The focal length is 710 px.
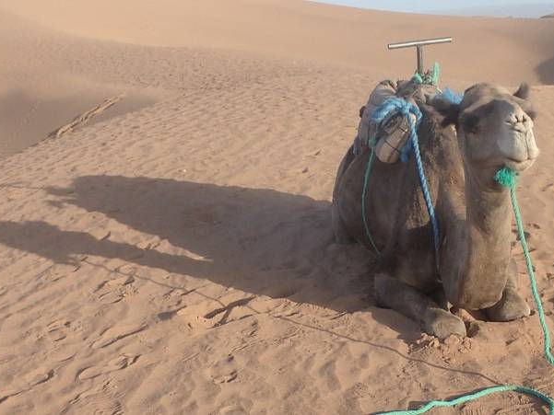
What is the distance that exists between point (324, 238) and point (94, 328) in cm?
221

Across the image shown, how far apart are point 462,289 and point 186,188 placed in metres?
4.65

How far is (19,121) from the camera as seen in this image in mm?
16107

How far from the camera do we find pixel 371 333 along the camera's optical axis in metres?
4.47

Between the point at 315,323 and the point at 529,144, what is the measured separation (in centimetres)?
201

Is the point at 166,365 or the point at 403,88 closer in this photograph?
the point at 166,365

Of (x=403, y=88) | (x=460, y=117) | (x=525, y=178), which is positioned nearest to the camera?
(x=460, y=117)

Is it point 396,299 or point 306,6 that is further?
point 306,6

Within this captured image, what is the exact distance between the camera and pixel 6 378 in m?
4.51

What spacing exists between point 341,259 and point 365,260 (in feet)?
0.67

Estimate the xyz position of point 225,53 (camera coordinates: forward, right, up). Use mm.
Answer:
(20554, -1493, 4449)

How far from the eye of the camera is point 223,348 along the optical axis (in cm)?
453

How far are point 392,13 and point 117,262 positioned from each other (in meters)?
43.6

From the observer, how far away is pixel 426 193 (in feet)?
14.5

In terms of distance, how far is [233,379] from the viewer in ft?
13.7

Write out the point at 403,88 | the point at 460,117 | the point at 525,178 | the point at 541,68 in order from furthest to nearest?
the point at 541,68 → the point at 525,178 → the point at 403,88 → the point at 460,117

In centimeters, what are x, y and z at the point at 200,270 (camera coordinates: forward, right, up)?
(584, -63, -52)

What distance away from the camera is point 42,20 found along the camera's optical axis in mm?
28664

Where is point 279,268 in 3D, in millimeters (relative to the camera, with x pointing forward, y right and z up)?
(5805, 22, -496)

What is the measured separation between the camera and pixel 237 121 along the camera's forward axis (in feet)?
35.5

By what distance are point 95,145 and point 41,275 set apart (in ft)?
15.1

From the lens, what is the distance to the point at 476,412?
3698mm

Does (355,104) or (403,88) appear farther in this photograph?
(355,104)
